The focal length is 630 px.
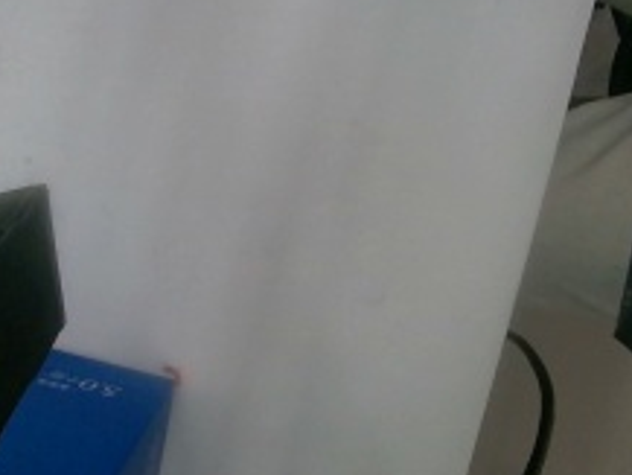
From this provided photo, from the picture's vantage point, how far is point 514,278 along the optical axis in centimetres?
29.3

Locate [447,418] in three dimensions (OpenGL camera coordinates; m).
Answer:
(0.060, -0.083, -0.303)

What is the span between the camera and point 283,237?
290 mm

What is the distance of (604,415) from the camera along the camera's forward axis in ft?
3.272

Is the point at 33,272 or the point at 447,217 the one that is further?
the point at 447,217

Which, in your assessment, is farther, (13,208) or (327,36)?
(327,36)

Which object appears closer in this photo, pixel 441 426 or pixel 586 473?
pixel 441 426

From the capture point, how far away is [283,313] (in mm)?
295

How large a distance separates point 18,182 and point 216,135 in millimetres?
96

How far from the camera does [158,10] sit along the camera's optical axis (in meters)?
0.274

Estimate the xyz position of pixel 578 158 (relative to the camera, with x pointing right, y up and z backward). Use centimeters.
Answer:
(17.2, 5.3, -42.5)

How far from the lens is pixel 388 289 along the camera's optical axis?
29.3 centimetres

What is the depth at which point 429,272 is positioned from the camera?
0.292m

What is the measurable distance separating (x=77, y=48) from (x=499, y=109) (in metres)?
0.192

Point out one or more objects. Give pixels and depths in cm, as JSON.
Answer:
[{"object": "box", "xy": [83, 435], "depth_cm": 23.9}]

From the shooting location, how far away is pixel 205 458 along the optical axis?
30.6 centimetres

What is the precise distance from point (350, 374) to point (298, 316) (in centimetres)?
3.7

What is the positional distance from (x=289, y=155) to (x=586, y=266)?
9.60 inches
